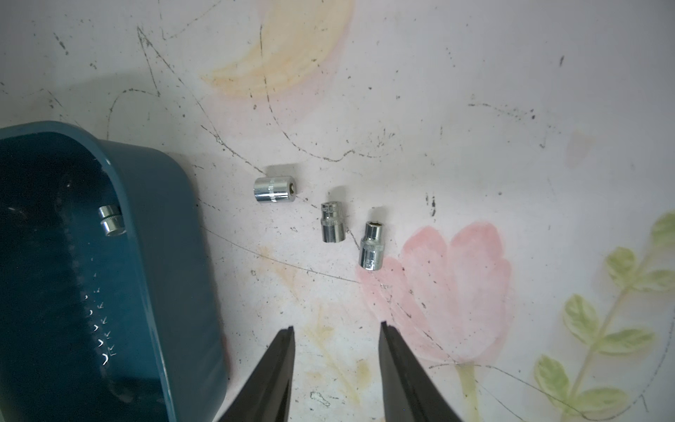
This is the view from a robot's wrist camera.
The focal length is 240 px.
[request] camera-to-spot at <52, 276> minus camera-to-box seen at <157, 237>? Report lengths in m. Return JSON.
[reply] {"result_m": 0.066}
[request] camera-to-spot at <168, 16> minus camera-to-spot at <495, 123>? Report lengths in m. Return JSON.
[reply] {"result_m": 0.030}
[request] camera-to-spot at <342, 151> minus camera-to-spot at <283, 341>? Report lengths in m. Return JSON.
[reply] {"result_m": 0.086}
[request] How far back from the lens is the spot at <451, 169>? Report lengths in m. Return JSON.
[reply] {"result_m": 0.157}
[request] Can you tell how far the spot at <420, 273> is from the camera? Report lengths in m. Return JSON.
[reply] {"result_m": 0.171}
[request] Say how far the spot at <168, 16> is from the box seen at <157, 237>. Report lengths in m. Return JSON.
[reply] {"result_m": 0.156}
